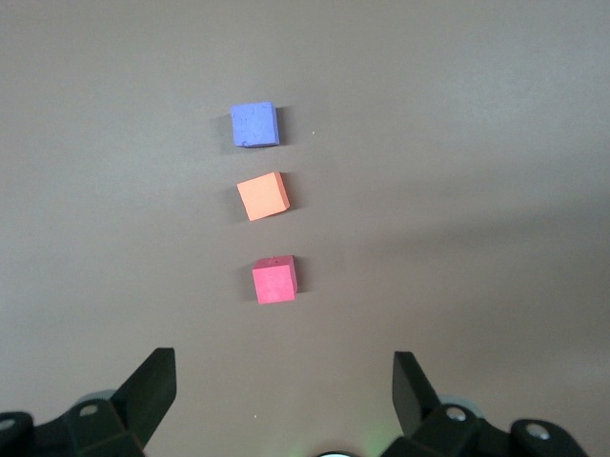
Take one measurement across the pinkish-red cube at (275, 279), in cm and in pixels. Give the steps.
Real size ≈ 6.8 cm
Edge pixels: (253, 283), (296, 277)
Apparent size = √((296 - 253)² + (283 - 277)²) = 43 px
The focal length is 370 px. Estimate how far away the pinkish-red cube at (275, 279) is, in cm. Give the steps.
Distance = focal length × real size / apparent size = 370 × 6.8 / 43 = 58.5 cm
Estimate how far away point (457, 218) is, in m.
0.61
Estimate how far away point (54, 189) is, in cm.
62.8
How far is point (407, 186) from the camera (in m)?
0.61
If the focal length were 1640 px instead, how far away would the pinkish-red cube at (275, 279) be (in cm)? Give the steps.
Distance = focal length × real size / apparent size = 1640 × 6.8 / 43 = 259.3 cm
